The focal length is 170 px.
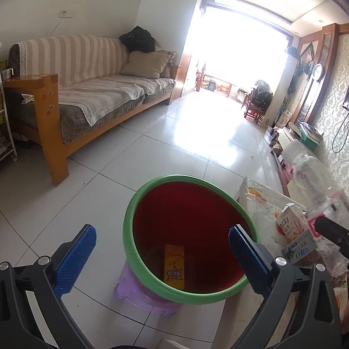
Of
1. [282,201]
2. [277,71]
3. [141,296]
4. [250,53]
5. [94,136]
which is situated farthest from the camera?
[250,53]

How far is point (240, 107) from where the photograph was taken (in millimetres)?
3651

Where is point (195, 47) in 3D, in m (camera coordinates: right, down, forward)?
(0.410, -2.187, 2.209)

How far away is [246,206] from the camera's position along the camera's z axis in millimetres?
378

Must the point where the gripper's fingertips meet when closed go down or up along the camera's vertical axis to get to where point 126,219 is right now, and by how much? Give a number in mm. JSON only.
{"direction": "down", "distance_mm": 26}

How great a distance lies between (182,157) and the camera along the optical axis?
1.266 meters

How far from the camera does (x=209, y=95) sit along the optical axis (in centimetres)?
357.6

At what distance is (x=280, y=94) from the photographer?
236.0 centimetres

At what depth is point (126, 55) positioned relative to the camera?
1.507 metres

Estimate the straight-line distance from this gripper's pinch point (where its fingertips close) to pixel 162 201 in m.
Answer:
0.207

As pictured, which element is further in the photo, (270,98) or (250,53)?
(250,53)

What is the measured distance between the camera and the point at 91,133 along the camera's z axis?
0.887 meters

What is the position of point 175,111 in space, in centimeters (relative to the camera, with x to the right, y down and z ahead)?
(2.0, -81.0, 202.8)

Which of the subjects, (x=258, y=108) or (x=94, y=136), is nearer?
(x=94, y=136)

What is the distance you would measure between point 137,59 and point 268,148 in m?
2.072

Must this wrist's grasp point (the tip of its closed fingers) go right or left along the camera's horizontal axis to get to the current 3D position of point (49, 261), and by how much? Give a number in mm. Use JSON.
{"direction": "left", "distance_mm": 50}

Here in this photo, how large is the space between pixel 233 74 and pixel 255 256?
15.357ft

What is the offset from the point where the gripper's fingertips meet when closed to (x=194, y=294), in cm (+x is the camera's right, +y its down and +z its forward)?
(3.9, 11.5, 4.3)

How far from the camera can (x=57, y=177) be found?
734mm

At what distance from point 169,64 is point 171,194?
200.2 centimetres

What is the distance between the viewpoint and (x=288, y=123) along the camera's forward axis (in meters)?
2.203

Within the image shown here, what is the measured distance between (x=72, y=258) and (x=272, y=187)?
1.580 m

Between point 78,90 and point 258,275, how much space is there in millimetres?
1279

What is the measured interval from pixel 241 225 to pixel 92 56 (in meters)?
1.662

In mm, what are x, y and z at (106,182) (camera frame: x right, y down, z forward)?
(-385, 45, 876)

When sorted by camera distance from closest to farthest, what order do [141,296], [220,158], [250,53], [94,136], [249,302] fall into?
1. [249,302]
2. [141,296]
3. [94,136]
4. [220,158]
5. [250,53]

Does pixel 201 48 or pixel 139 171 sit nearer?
pixel 139 171
